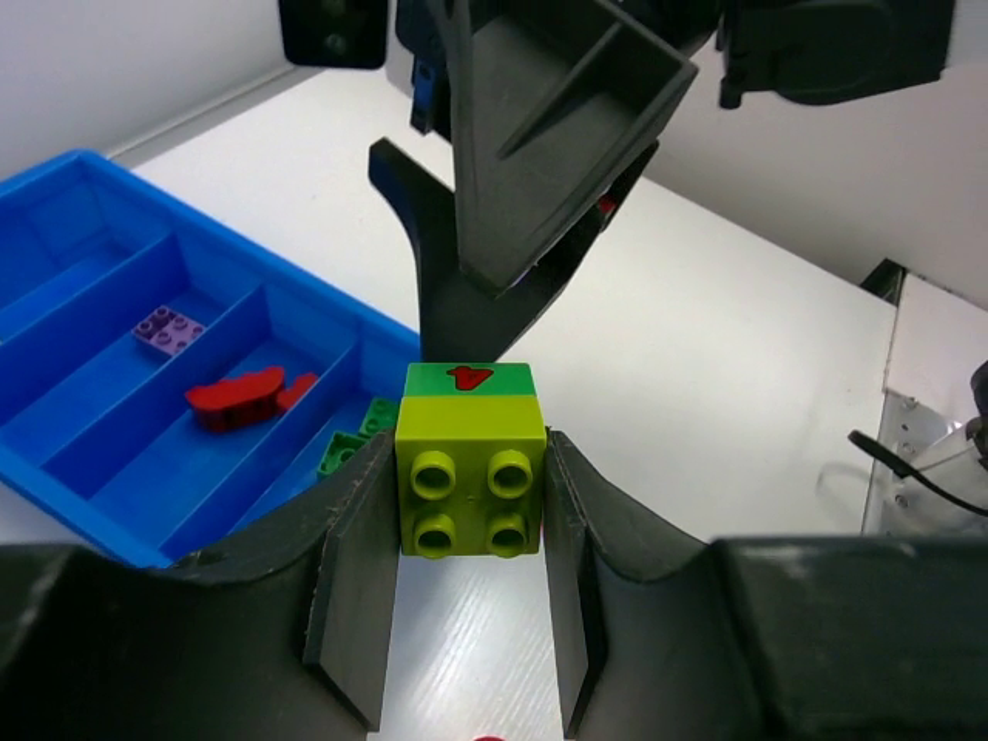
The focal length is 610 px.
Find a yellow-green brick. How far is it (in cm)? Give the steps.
Pixel: (471, 451)
Edges: (469, 394), (473, 554)
Apparent span = sqrt((473 - 469)^2 + (554 - 394)^2) = 160 px
Real span: about 3.6 cm
Distance from the camera = focal length * real span / apparent span = 610 * 3.6 / 160 = 13.7 cm
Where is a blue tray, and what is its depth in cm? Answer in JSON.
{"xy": [104, 446], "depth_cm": 35.7}
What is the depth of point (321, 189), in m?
0.584
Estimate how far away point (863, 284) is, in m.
0.710
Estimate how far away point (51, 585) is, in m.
0.036
